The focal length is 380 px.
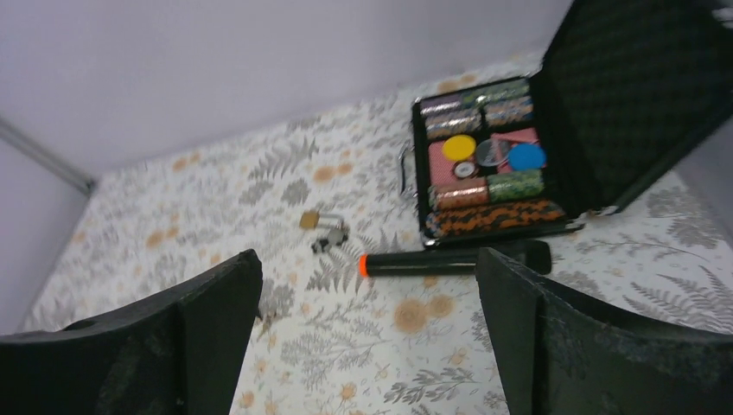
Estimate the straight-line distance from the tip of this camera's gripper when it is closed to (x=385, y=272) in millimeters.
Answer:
363

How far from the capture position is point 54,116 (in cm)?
79.0

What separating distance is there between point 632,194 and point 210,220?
66.2cm

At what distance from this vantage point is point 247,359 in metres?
0.516

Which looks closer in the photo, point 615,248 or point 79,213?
point 615,248

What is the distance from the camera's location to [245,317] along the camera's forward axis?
13.0 cm

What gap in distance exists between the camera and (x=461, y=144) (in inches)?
23.08

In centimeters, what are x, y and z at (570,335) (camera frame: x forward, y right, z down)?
(7.9, 4.2, 2.6)

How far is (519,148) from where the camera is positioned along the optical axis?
1.807 ft

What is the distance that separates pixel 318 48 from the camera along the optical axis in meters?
0.692

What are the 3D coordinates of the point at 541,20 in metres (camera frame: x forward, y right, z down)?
(0.666, 0.308, -0.344)

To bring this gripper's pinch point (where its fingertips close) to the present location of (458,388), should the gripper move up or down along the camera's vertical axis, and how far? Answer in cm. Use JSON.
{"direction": "down", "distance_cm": 18.0}

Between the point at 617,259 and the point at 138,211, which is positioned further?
the point at 138,211

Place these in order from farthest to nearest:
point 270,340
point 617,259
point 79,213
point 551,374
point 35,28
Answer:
1. point 79,213
2. point 35,28
3. point 270,340
4. point 617,259
5. point 551,374

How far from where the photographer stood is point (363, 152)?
0.685 m

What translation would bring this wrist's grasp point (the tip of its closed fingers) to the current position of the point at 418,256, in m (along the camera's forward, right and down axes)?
(0.342, 0.065, 0.040)

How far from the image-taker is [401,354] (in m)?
0.458

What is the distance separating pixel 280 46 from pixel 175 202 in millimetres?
380

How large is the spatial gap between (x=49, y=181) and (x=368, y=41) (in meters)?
0.820

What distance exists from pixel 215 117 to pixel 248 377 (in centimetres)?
55.2

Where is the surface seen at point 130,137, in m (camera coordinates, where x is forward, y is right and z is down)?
(0.842, -0.546, -0.170)

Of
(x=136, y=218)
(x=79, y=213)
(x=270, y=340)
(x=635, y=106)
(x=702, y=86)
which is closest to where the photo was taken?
(x=702, y=86)

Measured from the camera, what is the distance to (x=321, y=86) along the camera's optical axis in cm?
75.8

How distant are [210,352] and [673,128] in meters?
0.436

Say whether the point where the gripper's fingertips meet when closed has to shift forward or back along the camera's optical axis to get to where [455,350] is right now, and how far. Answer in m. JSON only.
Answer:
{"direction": "forward", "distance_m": 0.292}

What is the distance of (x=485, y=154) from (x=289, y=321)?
0.380 metres

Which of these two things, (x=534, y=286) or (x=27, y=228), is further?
(x=27, y=228)
